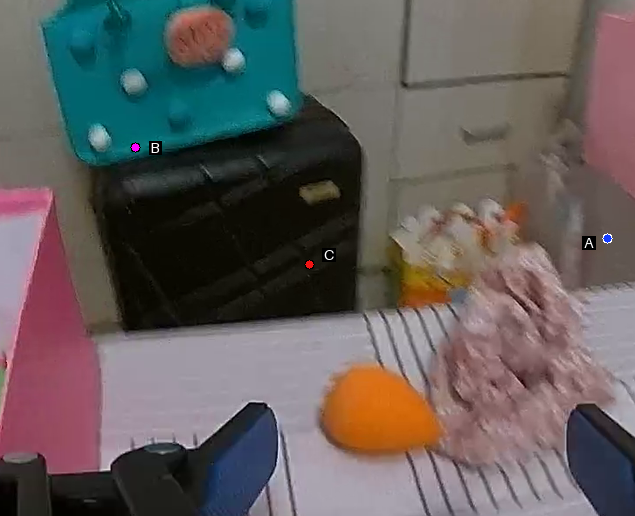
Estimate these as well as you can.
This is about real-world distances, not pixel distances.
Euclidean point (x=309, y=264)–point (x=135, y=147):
284 mm
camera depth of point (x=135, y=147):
779 mm
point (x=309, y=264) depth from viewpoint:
894 mm
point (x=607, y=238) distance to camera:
1083 mm
